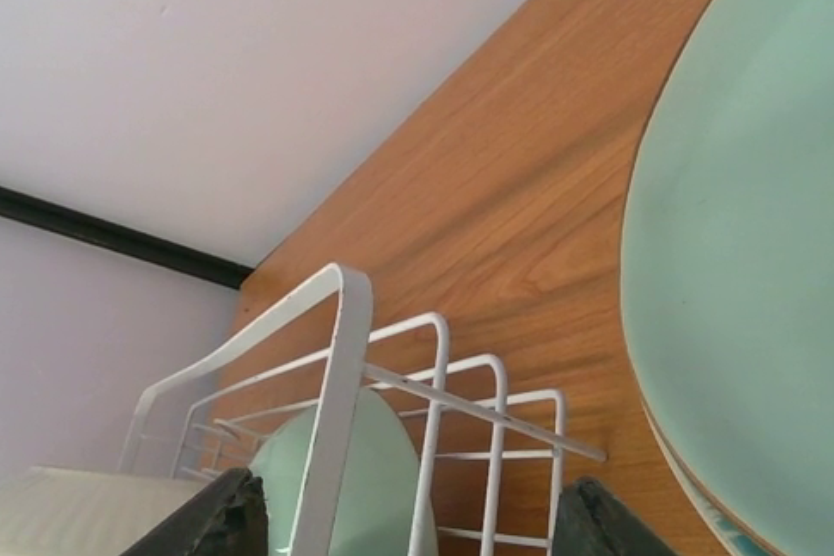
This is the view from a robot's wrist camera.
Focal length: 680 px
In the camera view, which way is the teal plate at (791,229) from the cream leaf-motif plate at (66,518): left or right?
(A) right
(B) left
(A)
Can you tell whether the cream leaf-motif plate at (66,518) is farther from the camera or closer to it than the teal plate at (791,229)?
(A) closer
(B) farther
(B)
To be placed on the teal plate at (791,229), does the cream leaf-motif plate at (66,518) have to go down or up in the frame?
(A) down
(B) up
(B)
